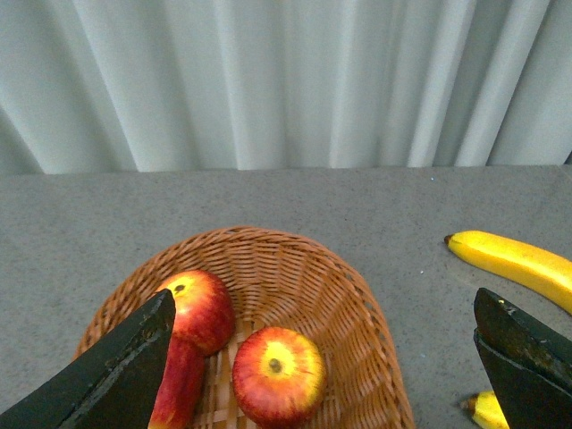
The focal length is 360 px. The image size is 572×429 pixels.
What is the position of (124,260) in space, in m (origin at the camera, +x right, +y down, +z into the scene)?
(-0.194, 0.049, 0.427)

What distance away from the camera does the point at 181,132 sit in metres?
0.542

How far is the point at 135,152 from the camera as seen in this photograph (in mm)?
540

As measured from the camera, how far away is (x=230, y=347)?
323 mm

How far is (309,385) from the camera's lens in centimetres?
24.5

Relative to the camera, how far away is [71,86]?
0.503 metres

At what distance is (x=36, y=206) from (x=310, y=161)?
1.358ft

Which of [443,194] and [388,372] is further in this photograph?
[443,194]

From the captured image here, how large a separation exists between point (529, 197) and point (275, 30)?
410mm

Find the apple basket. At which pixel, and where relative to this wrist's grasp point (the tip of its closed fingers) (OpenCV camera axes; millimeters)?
(349, 296), offset (45, 44, 204)

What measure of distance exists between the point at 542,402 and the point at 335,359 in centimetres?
24.5

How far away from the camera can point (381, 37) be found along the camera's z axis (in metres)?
0.443

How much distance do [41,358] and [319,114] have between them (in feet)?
1.430

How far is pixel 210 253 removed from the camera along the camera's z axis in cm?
35.3

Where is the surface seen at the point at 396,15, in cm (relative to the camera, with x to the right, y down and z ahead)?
(13.5, -24.9, 43.1)

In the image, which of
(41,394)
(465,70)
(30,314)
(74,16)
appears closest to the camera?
(41,394)

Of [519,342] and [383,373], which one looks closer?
[519,342]

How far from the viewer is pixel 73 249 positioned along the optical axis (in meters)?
0.444
